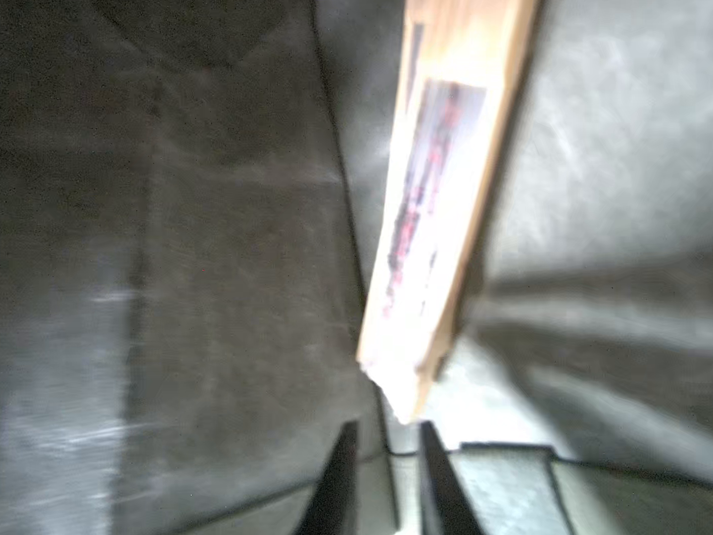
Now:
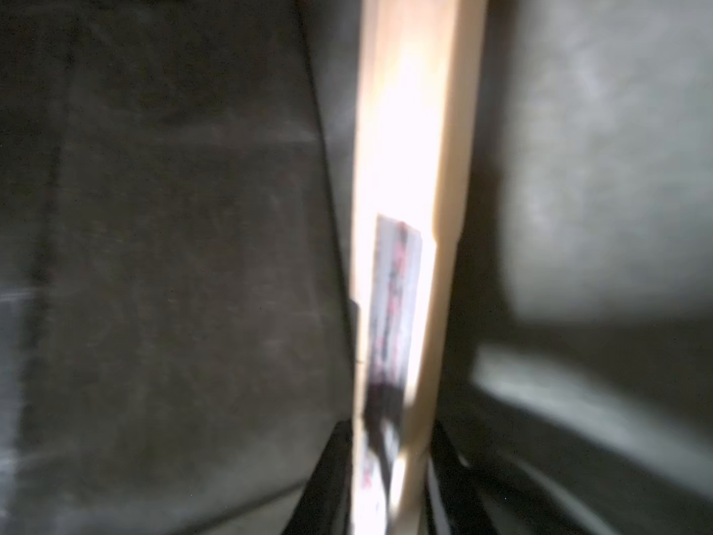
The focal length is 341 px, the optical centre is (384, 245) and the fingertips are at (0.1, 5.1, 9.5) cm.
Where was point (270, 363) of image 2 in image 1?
[309, 364]
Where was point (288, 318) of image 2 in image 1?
[323, 327]
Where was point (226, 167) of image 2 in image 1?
[269, 201]
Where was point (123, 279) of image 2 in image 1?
[194, 288]
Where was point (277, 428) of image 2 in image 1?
[317, 419]
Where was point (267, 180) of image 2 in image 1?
[302, 212]
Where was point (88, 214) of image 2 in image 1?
[168, 234]
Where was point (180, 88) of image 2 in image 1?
[230, 136]
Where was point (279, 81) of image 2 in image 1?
[309, 132]
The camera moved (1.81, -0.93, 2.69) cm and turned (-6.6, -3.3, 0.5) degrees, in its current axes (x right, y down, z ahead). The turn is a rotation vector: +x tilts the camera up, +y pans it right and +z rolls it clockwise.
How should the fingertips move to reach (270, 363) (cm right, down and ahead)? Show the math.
Match in image 1: (309, 364)
Lens distortion: small
With the camera's turn undone = (309, 364) rotated by (6.6, 3.3, -0.5) degrees = (332, 321)
Parallax in x = 332 − 270 = 62 px
Pixels from centre = 332 − 384 = -52 px
Depth = (focal length × move right − pixels from centre × move ahead) ÷ parallax = (341 × 1.81 − (-52) × 2.69) ÷ 62 = (617.21 − (-139.88)) ÷ 62 = 757.09 ÷ 62 = 12.2 cm
Right of the camera ≈ -4.1 cm
Down from the camera ≈ 4.0 cm
Offset = (right, down, depth) − fingertips = (-4.1, 4.0, 12.2) − (0.1, 5.1, 9.5) = (-4.2, -1.1, 2.7) cm
Between the fingers? no
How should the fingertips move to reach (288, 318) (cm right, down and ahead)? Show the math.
Match in image 1: (323, 327)
Lens distortion: small
With the camera's turn undone = (323, 327) rotated by (6.6, 3.3, -0.5) degrees = (345, 286)
Parallax in x = 345 − 288 = 57 px
Pixels from centre = 345 − 384 = -39 px
Depth = (focal length × move right − pixels from centre × move ahead) ÷ parallax = (341 × 1.81 − (-39) × 2.69) ÷ 57 = (617.21 − (-104.91)) ÷ 57 = 722.12 ÷ 57 = 12.7 cm
Right of the camera ≈ -3.6 cm
Down from the camera ≈ 2.5 cm
Offset = (right, down, depth) − fingertips = (-3.6, 2.5, 12.7) − (0.1, 5.1, 9.5) = (-3.7, -2.6, 3.2) cm
Between the fingers? no
